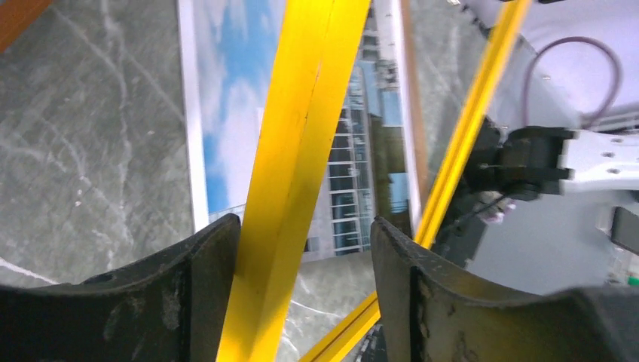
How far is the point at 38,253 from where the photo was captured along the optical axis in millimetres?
287

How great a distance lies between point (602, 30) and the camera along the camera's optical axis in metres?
0.516

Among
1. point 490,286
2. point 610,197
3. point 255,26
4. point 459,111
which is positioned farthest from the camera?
point 610,197

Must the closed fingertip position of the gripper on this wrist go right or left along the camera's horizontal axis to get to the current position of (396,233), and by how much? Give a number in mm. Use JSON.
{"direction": "right", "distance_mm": 34}

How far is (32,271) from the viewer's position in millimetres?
285

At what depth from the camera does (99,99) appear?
12.28 inches

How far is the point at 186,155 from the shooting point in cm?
34.3

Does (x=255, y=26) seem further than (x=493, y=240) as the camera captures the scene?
No

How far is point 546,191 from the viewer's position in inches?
15.46

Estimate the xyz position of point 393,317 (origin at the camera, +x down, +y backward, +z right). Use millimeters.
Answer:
(43, -105, 24)

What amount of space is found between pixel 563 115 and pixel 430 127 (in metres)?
0.353

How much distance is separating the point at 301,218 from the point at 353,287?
318 mm

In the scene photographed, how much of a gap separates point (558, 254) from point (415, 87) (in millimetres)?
442

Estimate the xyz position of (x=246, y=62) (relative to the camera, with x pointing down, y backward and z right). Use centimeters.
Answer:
(-13.8, -37.0, -8.3)

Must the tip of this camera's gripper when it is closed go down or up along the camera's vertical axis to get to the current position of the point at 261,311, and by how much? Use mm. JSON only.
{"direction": "down", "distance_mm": 36}

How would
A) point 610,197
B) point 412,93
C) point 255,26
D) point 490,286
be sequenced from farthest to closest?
point 610,197
point 412,93
point 255,26
point 490,286

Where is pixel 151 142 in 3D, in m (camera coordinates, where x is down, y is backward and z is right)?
(-0.042, -0.329, -0.171)

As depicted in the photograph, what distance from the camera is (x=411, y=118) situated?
0.468 meters

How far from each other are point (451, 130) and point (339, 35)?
448 millimetres

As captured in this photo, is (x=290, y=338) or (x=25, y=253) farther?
(x=290, y=338)

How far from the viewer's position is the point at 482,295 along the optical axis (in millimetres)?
64

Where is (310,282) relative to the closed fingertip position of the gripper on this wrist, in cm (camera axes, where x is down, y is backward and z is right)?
(10.3, -24.7, -0.3)

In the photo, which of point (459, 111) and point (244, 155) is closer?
point (244, 155)

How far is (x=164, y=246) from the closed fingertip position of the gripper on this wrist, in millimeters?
241

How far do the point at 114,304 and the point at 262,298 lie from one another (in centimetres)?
8.1

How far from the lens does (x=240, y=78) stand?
366 mm

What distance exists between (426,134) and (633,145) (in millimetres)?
226
